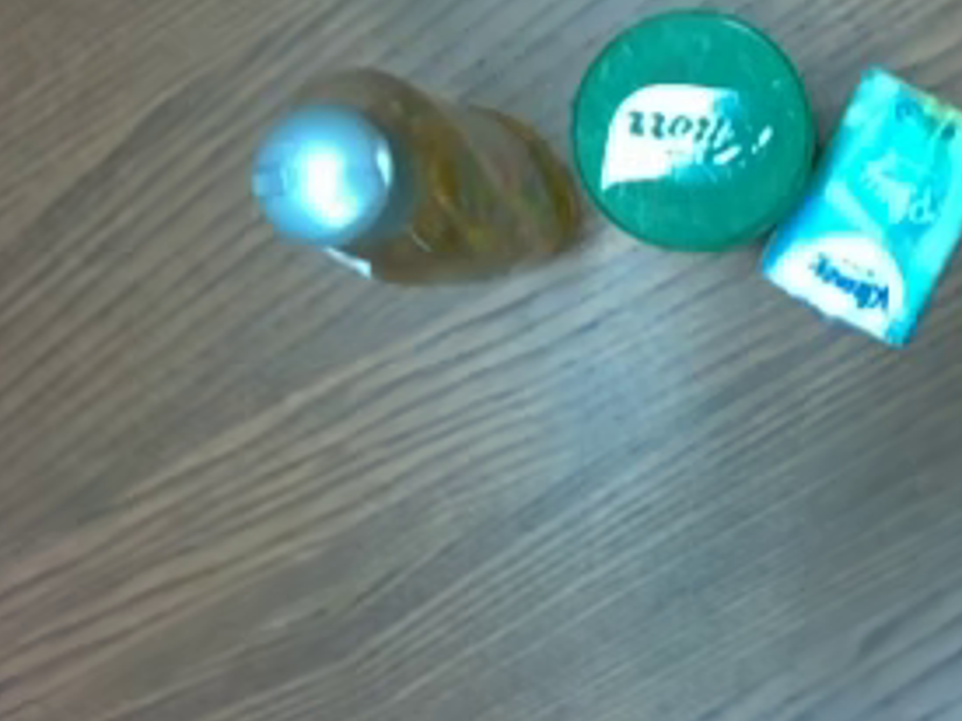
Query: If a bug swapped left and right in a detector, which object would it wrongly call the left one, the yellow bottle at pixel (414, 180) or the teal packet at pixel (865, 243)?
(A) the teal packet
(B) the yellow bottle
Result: A
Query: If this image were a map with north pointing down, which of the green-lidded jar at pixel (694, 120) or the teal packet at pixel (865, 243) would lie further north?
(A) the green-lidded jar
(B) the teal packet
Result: B
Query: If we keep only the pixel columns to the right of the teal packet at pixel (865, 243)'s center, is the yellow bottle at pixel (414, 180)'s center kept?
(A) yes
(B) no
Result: B
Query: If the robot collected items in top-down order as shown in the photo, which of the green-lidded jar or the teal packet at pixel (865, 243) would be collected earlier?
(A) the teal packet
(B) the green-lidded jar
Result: B
